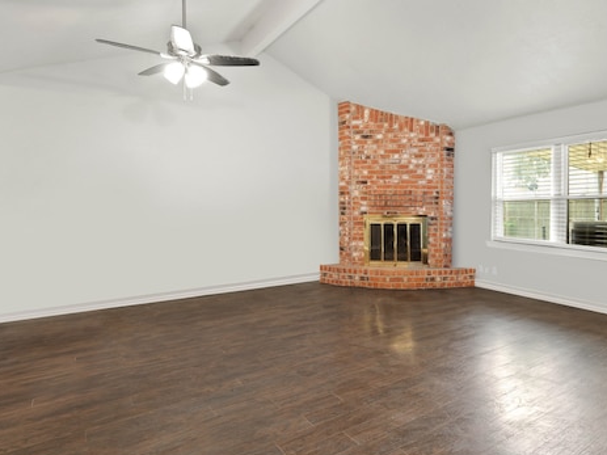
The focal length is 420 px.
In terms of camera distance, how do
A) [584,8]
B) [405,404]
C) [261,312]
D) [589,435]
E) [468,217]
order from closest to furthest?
1. [589,435]
2. [405,404]
3. [584,8]
4. [261,312]
5. [468,217]

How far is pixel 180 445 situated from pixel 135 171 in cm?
374

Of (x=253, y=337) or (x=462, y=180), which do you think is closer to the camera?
(x=253, y=337)

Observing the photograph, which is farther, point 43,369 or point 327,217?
point 327,217

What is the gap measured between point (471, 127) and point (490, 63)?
1675 mm

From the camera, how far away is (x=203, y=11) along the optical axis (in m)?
4.32

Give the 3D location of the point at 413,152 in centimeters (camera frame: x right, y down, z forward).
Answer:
(164, -111, 603)

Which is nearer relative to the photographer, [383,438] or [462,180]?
[383,438]

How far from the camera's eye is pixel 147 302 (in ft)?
17.1

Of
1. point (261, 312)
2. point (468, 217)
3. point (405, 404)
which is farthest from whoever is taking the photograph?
point (468, 217)

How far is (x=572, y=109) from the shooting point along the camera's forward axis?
4429mm

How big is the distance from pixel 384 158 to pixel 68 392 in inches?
188

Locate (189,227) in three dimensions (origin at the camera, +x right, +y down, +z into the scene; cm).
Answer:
(-142, 0, 547)

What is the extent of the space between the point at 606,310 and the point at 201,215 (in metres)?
4.85

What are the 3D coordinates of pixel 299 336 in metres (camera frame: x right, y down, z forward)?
(-0.02, 0.98, 3.75)

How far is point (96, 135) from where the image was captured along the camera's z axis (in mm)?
4913

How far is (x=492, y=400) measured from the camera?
7.81 feet

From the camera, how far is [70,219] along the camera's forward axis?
4808mm

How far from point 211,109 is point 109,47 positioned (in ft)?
4.32

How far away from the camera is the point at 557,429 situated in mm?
2035

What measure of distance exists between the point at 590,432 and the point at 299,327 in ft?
8.35

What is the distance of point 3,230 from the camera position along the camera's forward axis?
4527 millimetres

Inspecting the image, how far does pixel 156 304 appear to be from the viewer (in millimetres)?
5124
